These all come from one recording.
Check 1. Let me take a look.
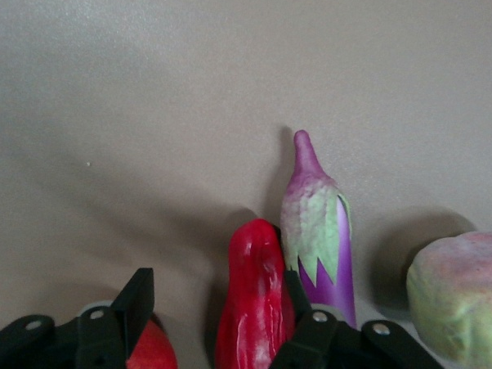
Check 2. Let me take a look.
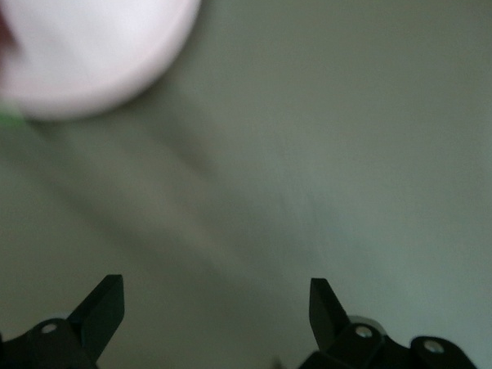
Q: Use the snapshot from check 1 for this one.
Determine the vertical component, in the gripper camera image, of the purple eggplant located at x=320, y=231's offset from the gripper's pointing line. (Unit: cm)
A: Moving 3.6 cm up aligns it.
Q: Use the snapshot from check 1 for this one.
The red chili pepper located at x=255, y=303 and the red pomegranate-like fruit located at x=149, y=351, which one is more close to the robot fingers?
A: The red chili pepper, it's closer.
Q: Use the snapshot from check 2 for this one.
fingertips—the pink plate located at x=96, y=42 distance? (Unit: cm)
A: About 17.8 cm straight-line.
